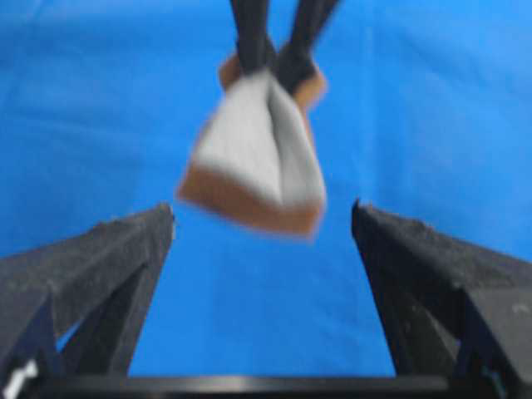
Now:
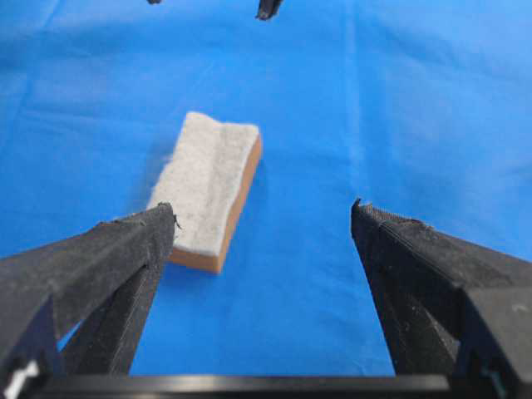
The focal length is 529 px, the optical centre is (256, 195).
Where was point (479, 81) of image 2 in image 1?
[503, 101]
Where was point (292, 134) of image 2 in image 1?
hidden
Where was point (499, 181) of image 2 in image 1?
[520, 218]
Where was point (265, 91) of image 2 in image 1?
hidden
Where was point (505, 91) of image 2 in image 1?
[531, 113]
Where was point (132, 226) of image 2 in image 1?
on the gripper
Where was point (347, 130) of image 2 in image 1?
[358, 151]
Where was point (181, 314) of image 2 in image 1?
[168, 360]
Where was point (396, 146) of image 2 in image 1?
[411, 173]
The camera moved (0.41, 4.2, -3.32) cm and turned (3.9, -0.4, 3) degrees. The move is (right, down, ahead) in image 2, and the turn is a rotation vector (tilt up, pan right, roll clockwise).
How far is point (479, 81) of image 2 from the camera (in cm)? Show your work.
Match in image 1: (503, 101)
Lens distortion: small
With the camera's turn undone = (503, 101) rotated by (-3.9, 0.4, -3) degrees = (501, 125)
Parallax in y = 125 - 81 = 44 px
Pixels from centre = 125 - 195 = -70 px
Depth = (focal length × move down - pixels from centre × move ahead) / parallax = (529 × 4.2 - (-70) × (-3.32)) / 44 = (2221.8 - 232.4) / 44 = 1989.4 / 44 = 45.2 cm
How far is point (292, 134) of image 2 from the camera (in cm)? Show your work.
Match in image 1: hidden, so can't triangulate
Depth by eye ≈ 41.2 cm
